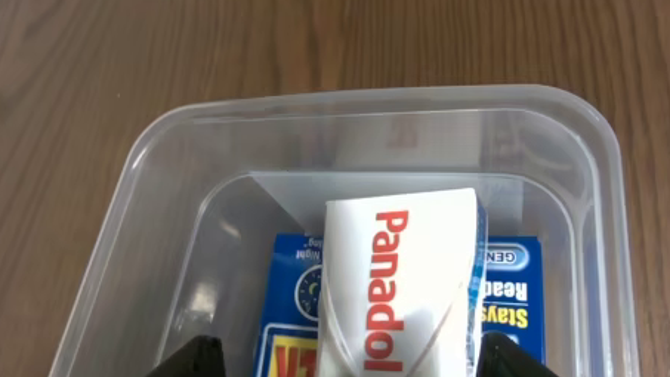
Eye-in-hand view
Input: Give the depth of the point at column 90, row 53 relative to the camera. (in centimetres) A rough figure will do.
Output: 35
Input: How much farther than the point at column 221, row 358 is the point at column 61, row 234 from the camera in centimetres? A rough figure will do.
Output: 19
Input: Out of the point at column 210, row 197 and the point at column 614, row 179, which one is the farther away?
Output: point at column 210, row 197
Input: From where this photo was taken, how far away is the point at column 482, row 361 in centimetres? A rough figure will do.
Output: 9
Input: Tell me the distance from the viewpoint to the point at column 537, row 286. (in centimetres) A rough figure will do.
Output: 15
